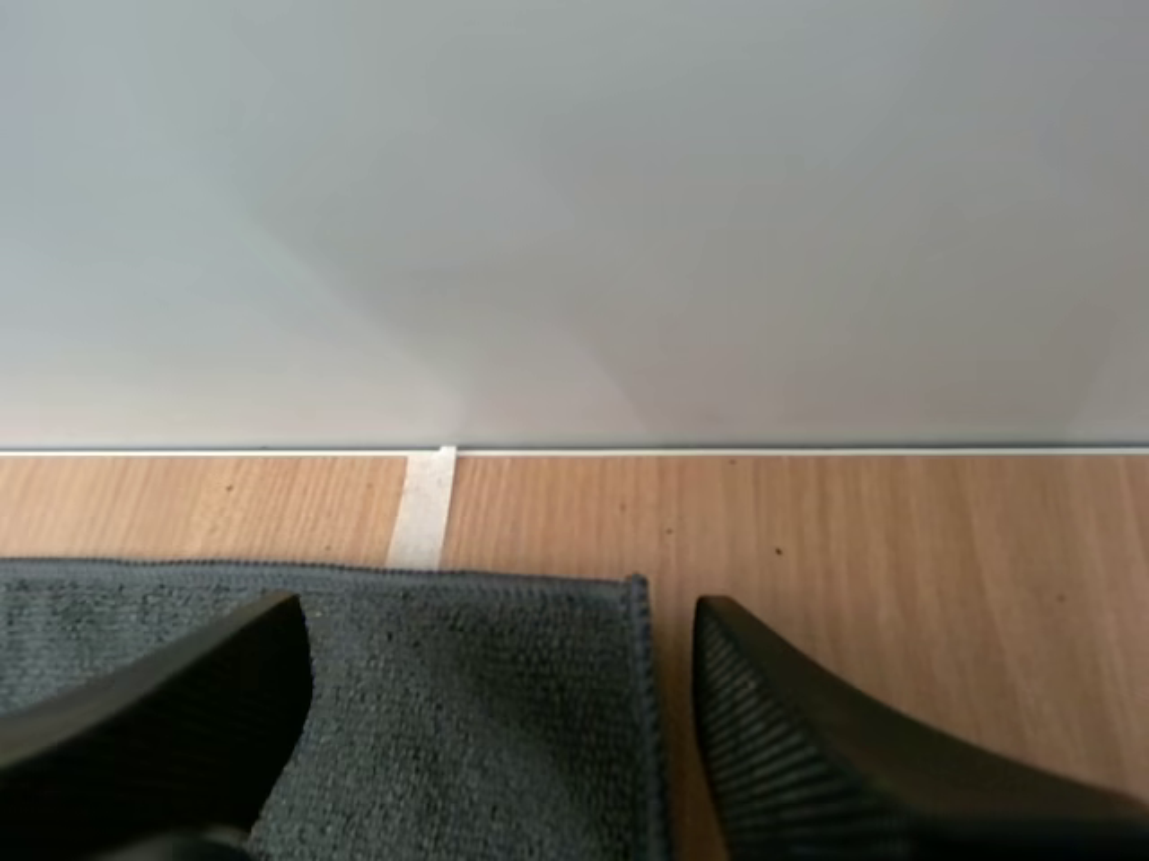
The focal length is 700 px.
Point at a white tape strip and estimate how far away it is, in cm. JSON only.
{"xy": [428, 508], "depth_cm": 14.4}
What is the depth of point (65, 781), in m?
0.063
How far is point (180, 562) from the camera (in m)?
0.152
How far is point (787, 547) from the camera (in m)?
0.128
